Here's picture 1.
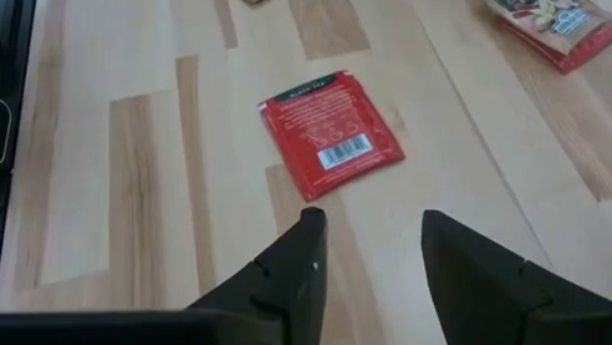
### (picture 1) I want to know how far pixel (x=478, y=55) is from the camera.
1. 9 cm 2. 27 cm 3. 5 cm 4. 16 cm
2.

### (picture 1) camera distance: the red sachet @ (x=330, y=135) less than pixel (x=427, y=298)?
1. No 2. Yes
1.

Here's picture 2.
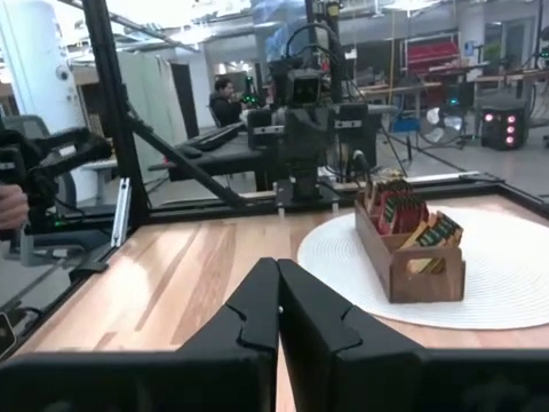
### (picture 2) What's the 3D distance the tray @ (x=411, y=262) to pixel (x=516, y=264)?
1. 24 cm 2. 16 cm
2.

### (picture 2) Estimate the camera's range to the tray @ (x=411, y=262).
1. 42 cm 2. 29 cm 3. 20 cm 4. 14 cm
1.

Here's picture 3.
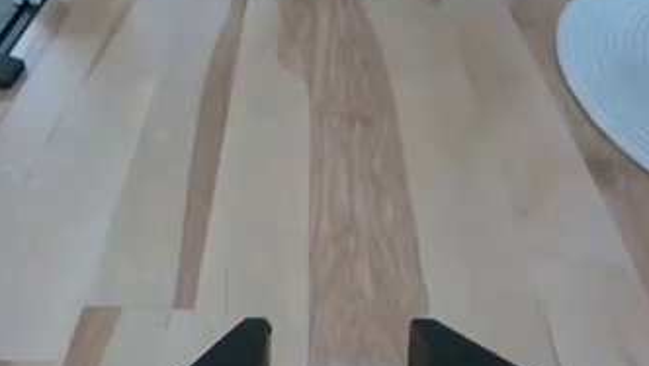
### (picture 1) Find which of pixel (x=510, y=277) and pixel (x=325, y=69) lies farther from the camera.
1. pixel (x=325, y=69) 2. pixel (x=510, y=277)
1.

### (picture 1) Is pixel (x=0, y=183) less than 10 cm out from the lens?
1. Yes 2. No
2.

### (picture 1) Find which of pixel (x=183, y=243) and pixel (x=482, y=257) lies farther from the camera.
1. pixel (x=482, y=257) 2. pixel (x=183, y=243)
2.

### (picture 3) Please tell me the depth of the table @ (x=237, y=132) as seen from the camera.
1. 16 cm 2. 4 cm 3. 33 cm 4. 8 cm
3.

